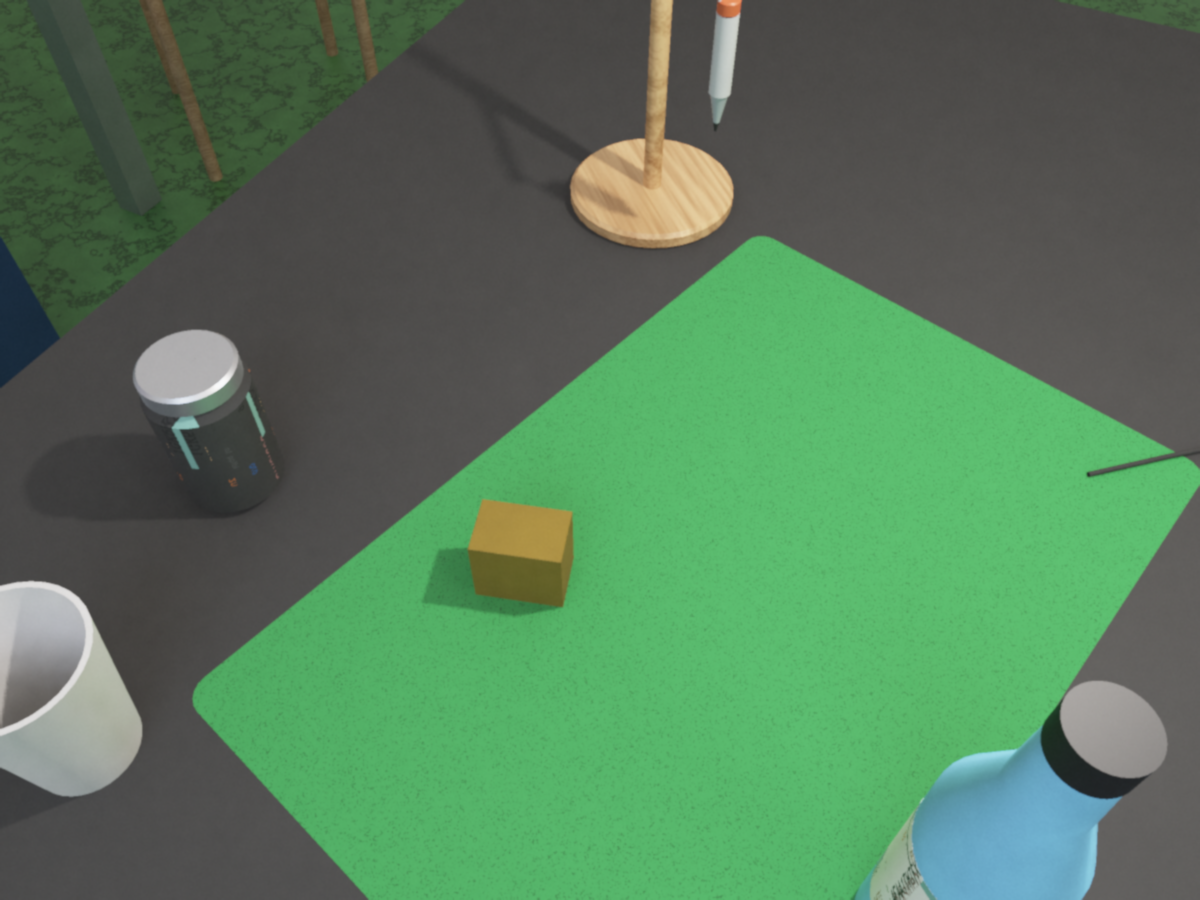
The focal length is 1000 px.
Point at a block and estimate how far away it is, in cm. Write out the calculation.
Pixel: (522, 552)
Edges: (514, 599), (527, 505)
Apparent span = sqrt((527 - 514)^2 + (599 - 505)^2) = 95 px
Real span ≈ 5.7 cm
Depth = focal length * real span / apparent span = 1000 * 5.7 / 95 = 60.0 cm
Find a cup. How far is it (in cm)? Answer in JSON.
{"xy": [83, 712], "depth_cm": 45.9}
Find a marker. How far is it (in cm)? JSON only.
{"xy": [723, 55], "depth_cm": 62.7}
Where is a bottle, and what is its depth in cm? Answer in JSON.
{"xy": [1025, 807], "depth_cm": 32.3}
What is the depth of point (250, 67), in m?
2.448
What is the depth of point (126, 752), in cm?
51.3
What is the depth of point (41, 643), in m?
0.503
